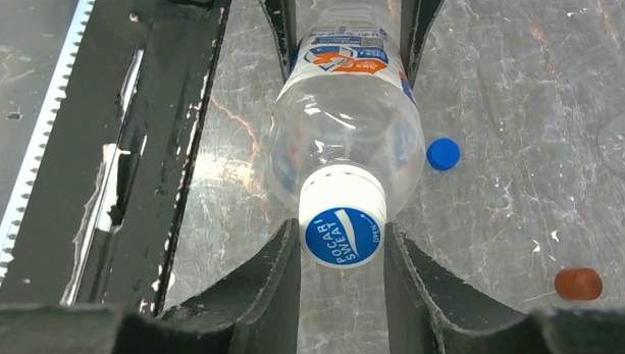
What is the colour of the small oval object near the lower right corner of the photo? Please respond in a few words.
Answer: Reddish brown
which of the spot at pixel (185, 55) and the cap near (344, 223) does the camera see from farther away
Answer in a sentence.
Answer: The spot at pixel (185, 55) is deeper.
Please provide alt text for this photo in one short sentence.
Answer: A black two-fingered gripper is positioned around the lid of a clear bottle above a grey, marble-patterned surface.
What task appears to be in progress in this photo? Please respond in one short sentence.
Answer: A gripper appears to be grasping or handling a clear plastic bottle by its lid.
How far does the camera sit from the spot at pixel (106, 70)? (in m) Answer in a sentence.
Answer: It's about 0.405 m away.
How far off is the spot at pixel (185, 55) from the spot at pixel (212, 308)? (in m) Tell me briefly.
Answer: 0.382 m
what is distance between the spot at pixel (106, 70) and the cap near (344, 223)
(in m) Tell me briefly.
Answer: Roughly 0.346 m in a straight line.
